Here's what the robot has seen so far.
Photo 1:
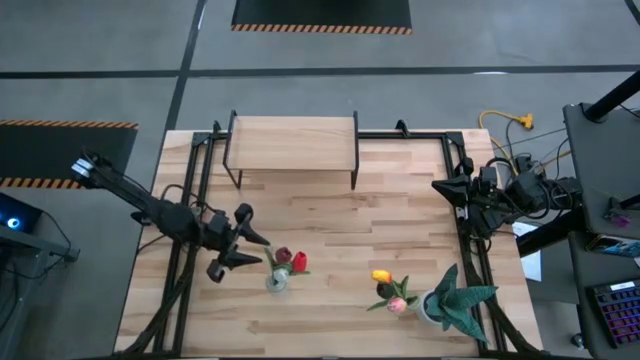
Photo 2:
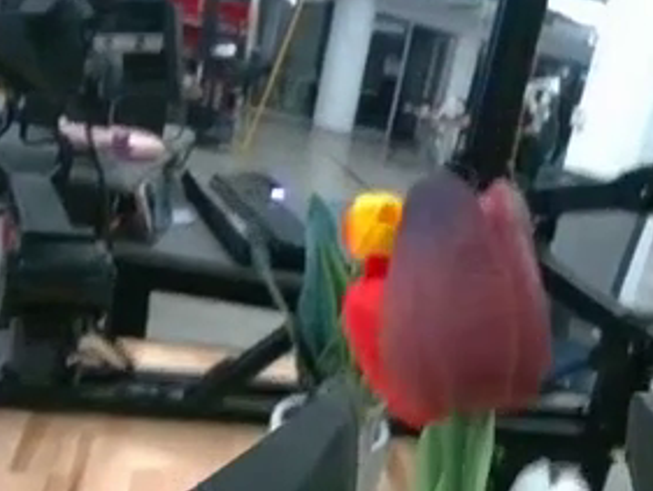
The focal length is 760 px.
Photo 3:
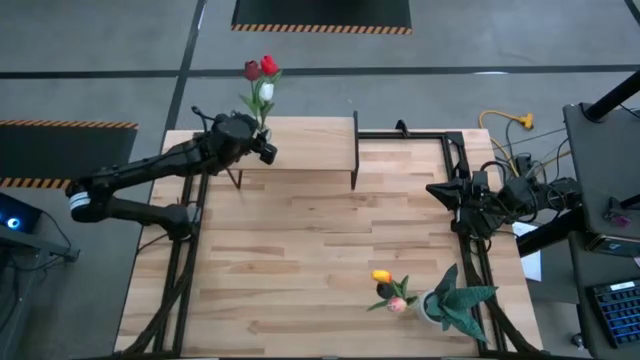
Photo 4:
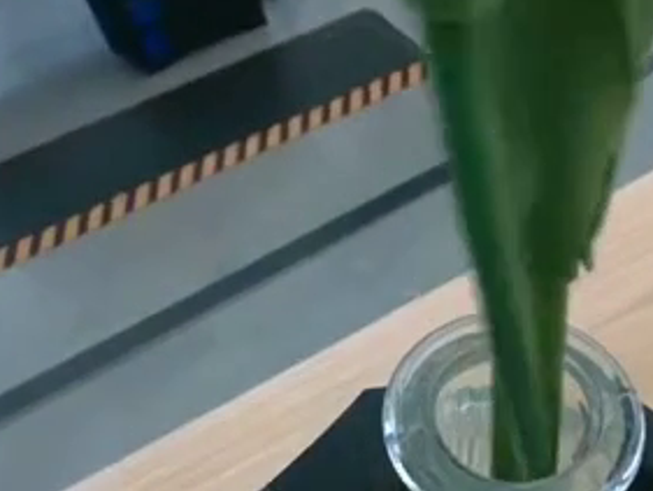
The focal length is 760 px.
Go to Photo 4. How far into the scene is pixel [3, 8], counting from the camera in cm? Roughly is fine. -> 315 cm
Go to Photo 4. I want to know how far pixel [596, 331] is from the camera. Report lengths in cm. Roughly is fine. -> 25 cm
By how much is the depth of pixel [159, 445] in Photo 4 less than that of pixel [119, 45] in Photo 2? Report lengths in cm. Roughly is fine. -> 26 cm
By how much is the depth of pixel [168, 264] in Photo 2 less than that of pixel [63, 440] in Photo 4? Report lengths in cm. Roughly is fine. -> 59 cm
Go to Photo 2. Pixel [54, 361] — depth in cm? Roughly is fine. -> 70 cm
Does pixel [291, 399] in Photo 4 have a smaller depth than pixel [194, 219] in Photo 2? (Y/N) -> Y
